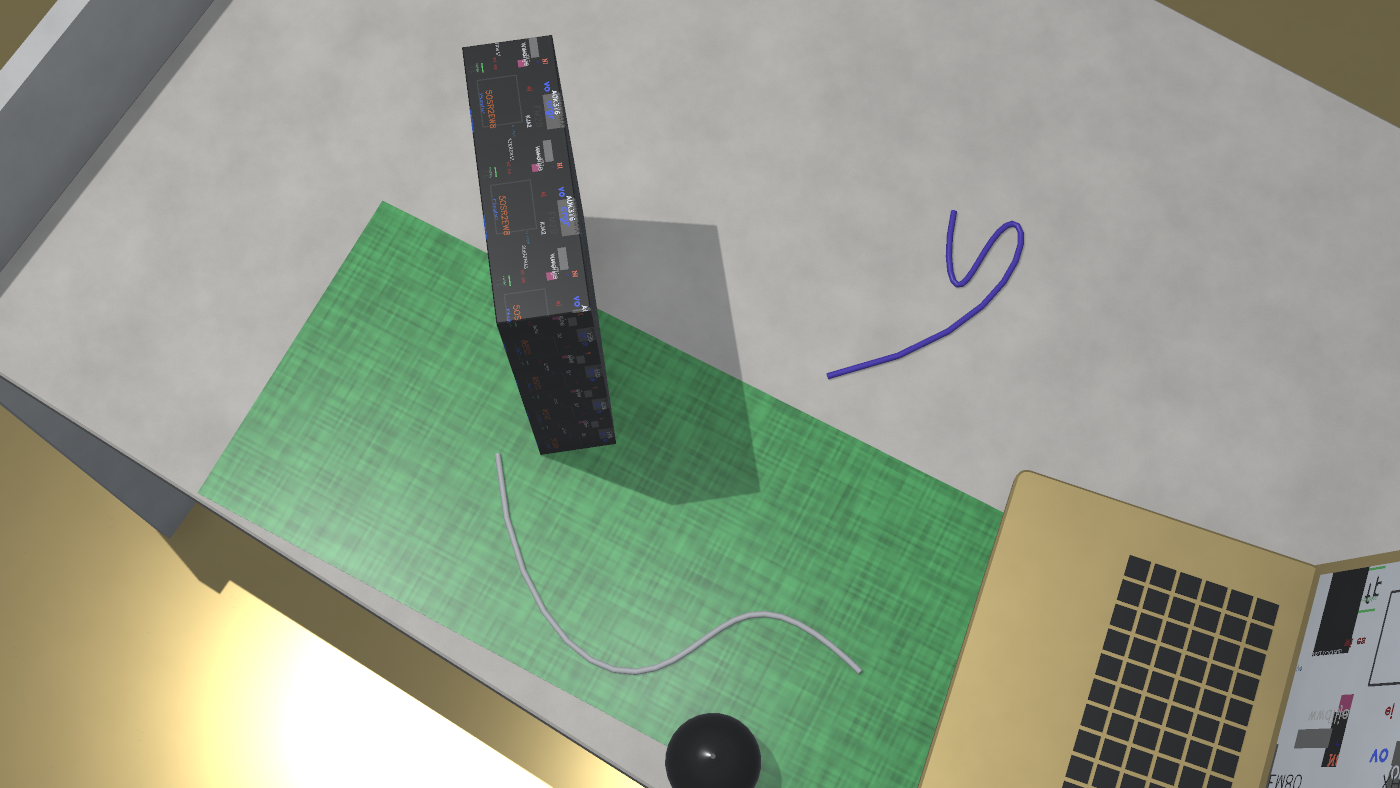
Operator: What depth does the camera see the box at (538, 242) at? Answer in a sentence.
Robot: It's about 1.12m away.
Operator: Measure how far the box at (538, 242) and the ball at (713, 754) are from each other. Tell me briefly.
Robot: Somewhere around 0.37m.
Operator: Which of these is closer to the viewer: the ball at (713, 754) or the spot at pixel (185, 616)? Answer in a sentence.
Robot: The ball at (713, 754) is closer.
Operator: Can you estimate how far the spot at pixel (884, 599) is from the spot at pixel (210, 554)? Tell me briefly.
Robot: Around 0.94m.
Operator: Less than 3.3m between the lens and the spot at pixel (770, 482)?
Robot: Yep.
